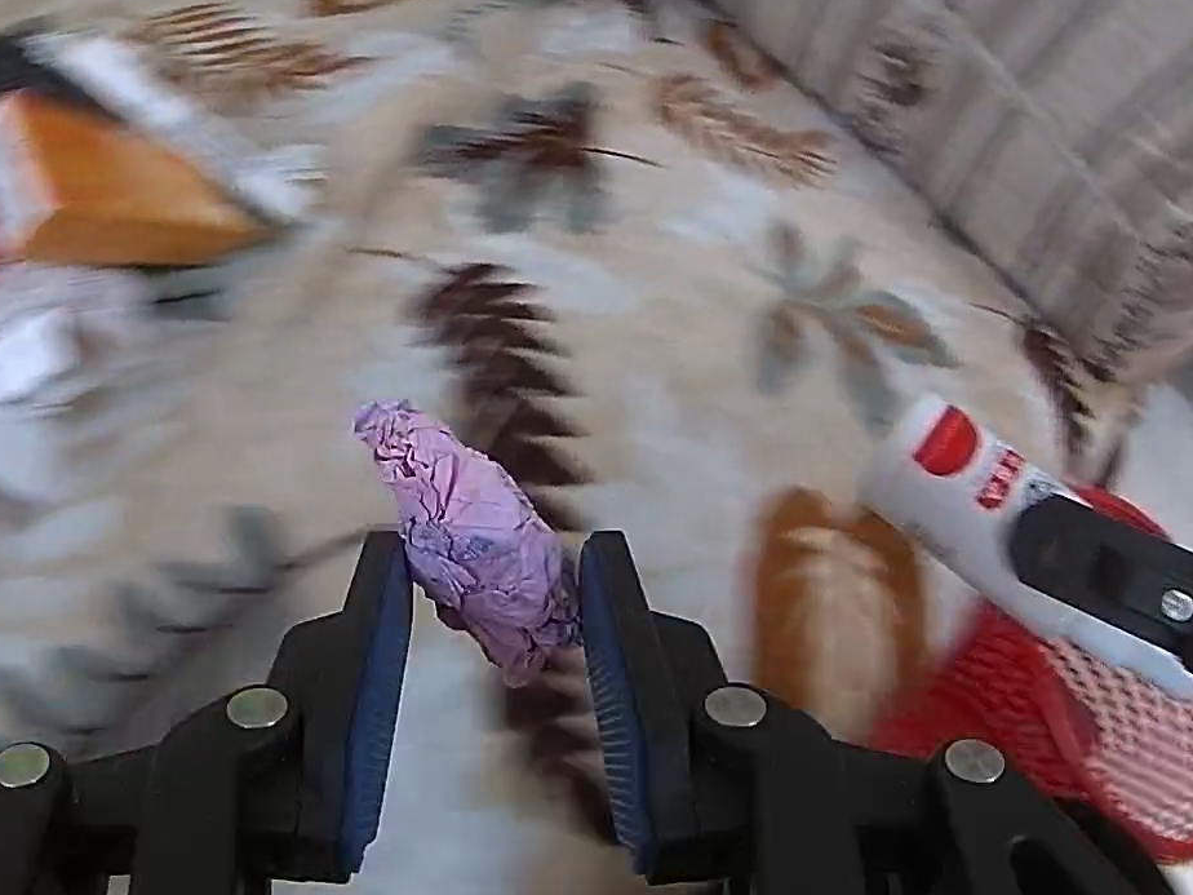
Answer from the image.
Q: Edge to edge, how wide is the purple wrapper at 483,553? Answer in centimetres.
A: 2 centimetres.
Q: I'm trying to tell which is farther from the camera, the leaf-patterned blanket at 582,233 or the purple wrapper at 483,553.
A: The leaf-patterned blanket.
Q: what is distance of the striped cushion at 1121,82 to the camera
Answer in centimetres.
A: 35 centimetres.
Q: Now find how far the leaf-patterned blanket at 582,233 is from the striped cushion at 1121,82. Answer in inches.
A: 14 inches.
